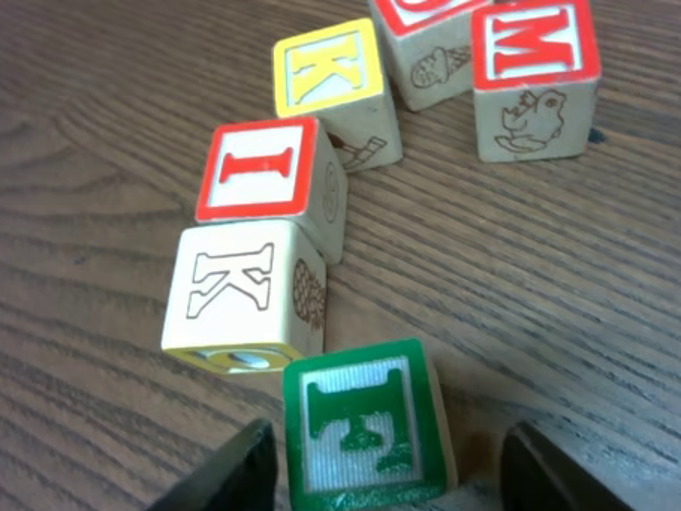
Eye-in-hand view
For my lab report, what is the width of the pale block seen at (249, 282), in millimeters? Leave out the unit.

37

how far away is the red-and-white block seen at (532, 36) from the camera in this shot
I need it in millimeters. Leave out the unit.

122

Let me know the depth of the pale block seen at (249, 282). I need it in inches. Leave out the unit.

4.3

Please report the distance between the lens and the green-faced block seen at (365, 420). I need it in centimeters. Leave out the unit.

9.2

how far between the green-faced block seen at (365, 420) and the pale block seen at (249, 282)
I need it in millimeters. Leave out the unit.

41

